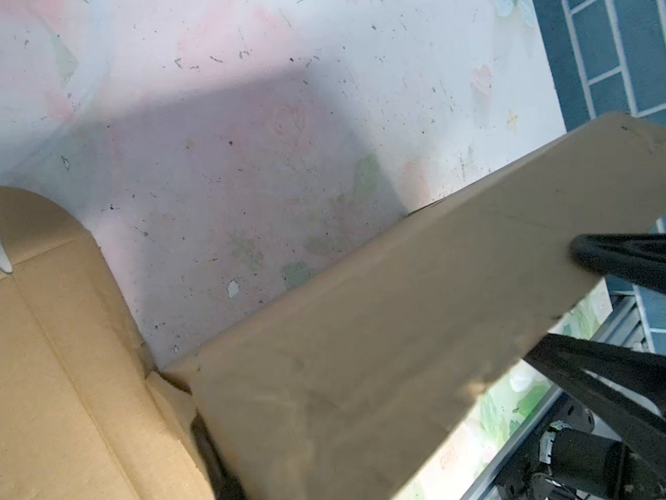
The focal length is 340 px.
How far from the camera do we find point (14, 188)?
0.580 feet

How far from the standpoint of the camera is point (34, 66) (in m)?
0.20

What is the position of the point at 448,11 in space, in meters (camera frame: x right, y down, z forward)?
(0.118, -0.243, 0.454)

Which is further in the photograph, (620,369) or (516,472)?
(516,472)

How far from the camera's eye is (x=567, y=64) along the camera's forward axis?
62.8 cm

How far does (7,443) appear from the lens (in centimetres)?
15.4

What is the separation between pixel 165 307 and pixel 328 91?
23.1cm

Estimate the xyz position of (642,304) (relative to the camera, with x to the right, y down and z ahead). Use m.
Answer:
(0.484, 0.089, 0.674)

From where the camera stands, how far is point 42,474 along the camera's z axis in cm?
16.2

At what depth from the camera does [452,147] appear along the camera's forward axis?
0.44 m

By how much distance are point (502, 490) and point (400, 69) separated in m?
0.45

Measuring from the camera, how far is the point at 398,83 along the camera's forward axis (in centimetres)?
39.3

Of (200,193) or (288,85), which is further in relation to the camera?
(288,85)

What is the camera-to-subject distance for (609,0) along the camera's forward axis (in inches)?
22.85

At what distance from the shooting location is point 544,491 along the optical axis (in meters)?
0.46

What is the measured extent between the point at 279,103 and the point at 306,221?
95mm

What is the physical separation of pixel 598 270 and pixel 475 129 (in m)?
0.35

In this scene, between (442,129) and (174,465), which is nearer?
(174,465)

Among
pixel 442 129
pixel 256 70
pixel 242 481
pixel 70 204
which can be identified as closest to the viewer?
pixel 242 481

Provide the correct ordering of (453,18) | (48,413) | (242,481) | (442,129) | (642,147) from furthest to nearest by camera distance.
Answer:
(453,18), (442,129), (642,147), (48,413), (242,481)

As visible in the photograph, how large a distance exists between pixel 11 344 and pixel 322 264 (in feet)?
0.76

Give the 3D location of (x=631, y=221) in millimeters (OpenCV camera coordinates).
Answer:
(116, -9, 172)

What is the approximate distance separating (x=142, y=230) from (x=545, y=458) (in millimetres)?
526
